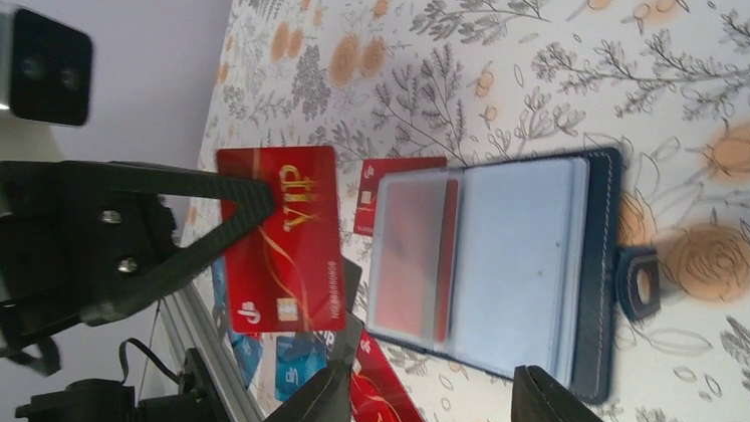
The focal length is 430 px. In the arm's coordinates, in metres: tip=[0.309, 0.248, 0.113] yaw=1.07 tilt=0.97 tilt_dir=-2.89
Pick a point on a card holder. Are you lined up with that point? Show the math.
Card holder: at (498, 267)
Where the gripper would land if lowered vertically: (628, 359)
Gap right in the image ~ -0.050 m
Gap up in the image ~ 0.040 m
Image right, in the arm's axes = (cos(yaw), sin(yaw)) = (cos(1.07), sin(1.07)) = (0.480, 0.877)
Image up, in the arm's axes = (-sin(yaw), cos(yaw)) = (-0.877, 0.480)
Move = gap right * image right + gap up * image up = -0.050 * (0.480, 0.877) + 0.040 * (-0.877, 0.480) = (-0.059, -0.025) m
Goal = tip + move = (0.309, 0.248) + (-0.059, -0.025) = (0.250, 0.223) m
Length of the move = sqrt((-0.059)**2 + (-0.025)**2) = 0.064 m
Lined up (within 0.02 m)? 0.064 >= 0.02, so no
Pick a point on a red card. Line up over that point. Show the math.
Red card: at (285, 261)
Where the gripper would land if lowered vertically: (628, 359)
Gap right in the image ~ -0.113 m
Gap up in the image ~ 0.043 m
Image right, in the arm's axes = (cos(yaw), sin(yaw)) = (cos(1.07), sin(1.07)) = (0.480, 0.877)
Image up, in the arm's axes = (-sin(yaw), cos(yaw)) = (-0.877, 0.480)
Move = gap right * image right + gap up * image up = -0.113 * (0.480, 0.877) + 0.043 * (-0.877, 0.480) = (-0.092, -0.078) m
Goal = tip + move = (0.309, 0.248) + (-0.092, -0.078) = (0.217, 0.170) m
Length of the move = sqrt((-0.092)**2 + (-0.078)**2) = 0.121 m
Lined up before moving (within 0.02 m)? 0.121 >= 0.02, so no
